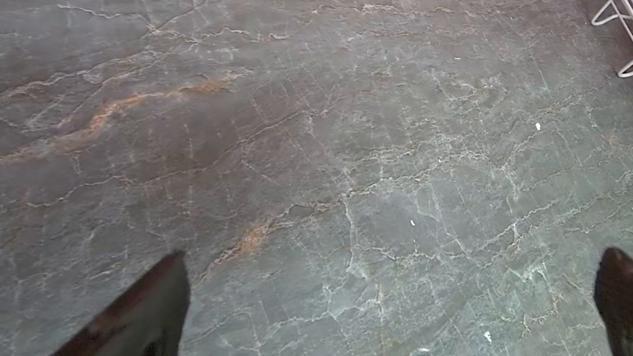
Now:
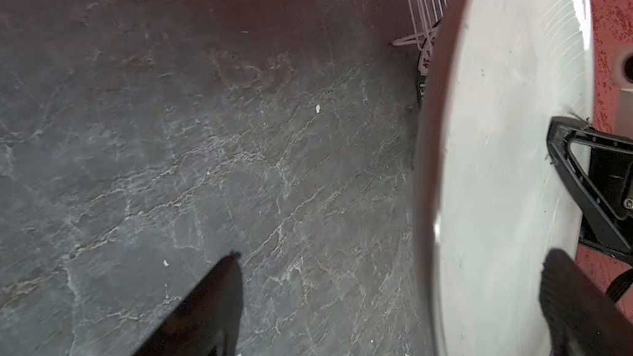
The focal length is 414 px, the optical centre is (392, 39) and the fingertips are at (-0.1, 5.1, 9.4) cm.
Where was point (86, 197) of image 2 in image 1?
[354, 158]
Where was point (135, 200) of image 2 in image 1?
[386, 168]
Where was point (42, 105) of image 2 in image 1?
[327, 95]
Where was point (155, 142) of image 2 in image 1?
[397, 130]
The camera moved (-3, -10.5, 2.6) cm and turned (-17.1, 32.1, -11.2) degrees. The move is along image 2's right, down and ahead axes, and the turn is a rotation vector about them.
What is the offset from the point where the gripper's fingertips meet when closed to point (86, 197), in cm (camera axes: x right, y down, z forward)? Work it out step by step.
In image 1: (354, 158)
Lens distortion: small
Corrected for the turn = (354, 158) rotated by (17.1, -32.1, 11.2) degrees = (67, 4)
Shift in y = 4 - 197 = -193 px
Pixels from centre = 4 - 39 = -35 px
Depth = (focal length * move down - pixels from centre * move ahead) / shift = (414 * (-10.5) - (-35) * 2.6) / (-193) = (-4347 - (-91)) / (-193) = -4256 / (-193) = 22.1 cm
Right of the camera ~ -16.4 cm
Down from the camera ~ 7.9 cm
From the fingertips = (right, down, depth) - fingertips = (-16.4, 7.9, 22.1) - (-0.1, 5.1, 9.4) = (-16.3, 2.8, 12.7) cm
Between the fingers? no
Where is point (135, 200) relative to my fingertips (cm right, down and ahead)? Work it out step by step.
In image 1: (386, 168)
Lens distortion: small
Corrected for the turn = (386, 168) rotated by (17.1, -32.1, 11.2) degrees = (113, 21)
Shift in y = 21 - 200 = -179 px
Pixels from centre = 21 - 39 = -18 px
Depth = (focal length * move down - pixels from centre * move ahead) / shift = (414 * (-10.5) - (-18) * 2.6) / (-179) = (-4347 - (-46.8)) / (-179) = -4300.2 / (-179) = 24.0 cm
Right of the camera ~ -14.9 cm
Down from the camera ~ 8.8 cm
From the fingertips = (right, down, depth) - fingertips = (-14.9, 8.8, 24.0) - (-0.1, 5.1, 9.4) = (-14.8, 3.7, 14.6) cm
Between the fingers? no
